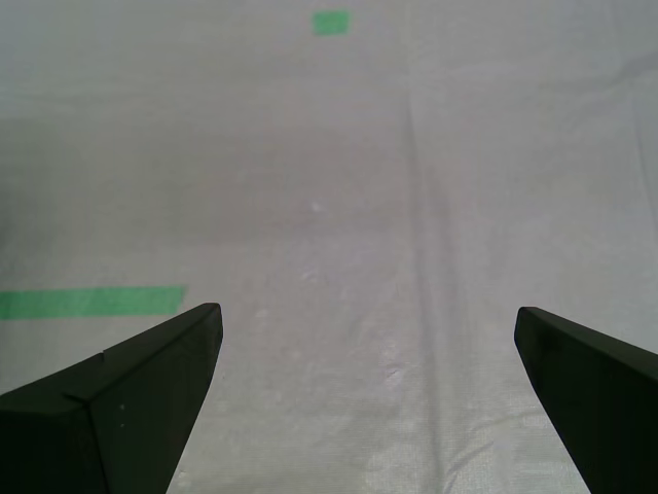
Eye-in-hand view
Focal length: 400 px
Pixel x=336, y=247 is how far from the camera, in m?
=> 0.280 meters
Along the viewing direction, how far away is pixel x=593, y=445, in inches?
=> 3.1 inches
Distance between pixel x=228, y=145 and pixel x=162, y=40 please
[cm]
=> 10.6 centimeters
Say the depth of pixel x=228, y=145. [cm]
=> 29.2 centimeters
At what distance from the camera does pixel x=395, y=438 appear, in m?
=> 0.254 meters
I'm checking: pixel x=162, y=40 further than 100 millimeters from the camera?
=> yes
